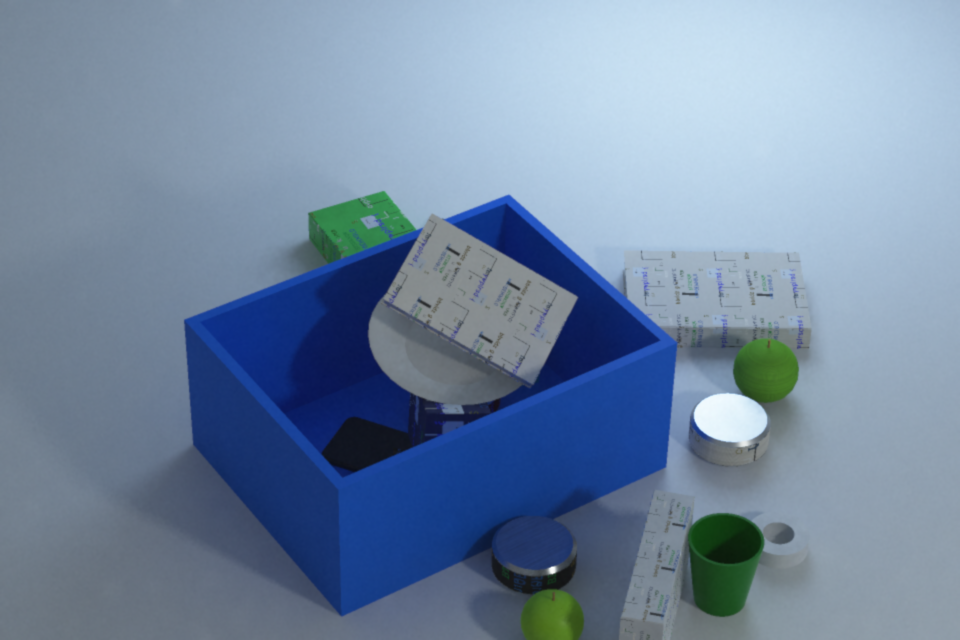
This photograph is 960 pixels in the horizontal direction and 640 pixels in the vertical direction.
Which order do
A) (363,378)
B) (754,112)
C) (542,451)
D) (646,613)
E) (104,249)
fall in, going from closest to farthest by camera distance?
(646,613), (542,451), (363,378), (104,249), (754,112)

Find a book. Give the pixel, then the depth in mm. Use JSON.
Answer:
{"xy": [720, 296], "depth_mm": 2796}

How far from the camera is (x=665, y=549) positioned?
7.832 feet

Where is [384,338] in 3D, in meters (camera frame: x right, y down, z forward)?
(-0.098, 0.019, 2.559)

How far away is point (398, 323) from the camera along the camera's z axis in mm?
2580

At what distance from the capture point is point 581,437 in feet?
8.216

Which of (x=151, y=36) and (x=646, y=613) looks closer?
(x=646, y=613)

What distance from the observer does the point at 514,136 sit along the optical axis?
3.082 m

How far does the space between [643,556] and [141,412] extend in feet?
1.995

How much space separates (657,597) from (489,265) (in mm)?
422

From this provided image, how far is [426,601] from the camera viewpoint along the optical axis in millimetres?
2458

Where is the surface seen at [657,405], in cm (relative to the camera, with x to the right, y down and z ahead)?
(18.2, 8.8, 254.8)

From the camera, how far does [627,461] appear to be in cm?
257.2

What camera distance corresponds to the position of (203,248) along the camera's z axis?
2894 millimetres

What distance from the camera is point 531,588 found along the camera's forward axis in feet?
8.058

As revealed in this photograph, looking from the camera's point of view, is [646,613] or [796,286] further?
[796,286]

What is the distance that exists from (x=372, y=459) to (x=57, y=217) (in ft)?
1.890

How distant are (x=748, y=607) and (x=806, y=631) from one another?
0.063 metres
